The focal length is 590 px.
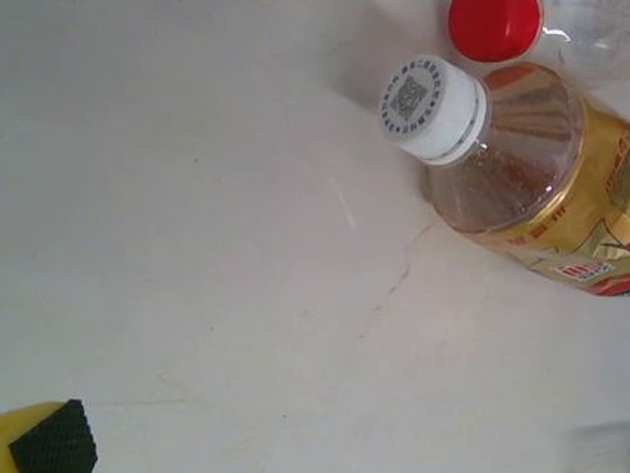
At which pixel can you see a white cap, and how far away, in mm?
(433, 107), 165 mm

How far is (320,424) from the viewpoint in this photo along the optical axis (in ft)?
0.64

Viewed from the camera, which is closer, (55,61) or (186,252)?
(55,61)

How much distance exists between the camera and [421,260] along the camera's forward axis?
0.22 m

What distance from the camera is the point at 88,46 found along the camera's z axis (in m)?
0.15

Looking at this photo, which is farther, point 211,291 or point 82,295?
point 211,291

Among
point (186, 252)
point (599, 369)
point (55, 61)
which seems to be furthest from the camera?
point (599, 369)

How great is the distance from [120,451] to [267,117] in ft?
0.33

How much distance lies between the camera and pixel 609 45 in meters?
0.23

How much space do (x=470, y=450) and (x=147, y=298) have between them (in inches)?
6.19

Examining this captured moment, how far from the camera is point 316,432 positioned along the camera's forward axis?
194 mm

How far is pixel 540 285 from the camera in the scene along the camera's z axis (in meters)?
0.28

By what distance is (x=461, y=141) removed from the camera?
17.3 cm

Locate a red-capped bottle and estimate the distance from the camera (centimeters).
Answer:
[623, 8], 22.1 centimeters

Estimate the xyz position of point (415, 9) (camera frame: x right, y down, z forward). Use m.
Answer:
(0.039, -0.088, 0.220)

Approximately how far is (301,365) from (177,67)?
0.10 meters

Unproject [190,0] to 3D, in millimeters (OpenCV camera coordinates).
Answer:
(-35, -66, 164)

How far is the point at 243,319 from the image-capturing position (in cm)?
17.6

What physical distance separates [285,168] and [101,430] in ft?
0.29
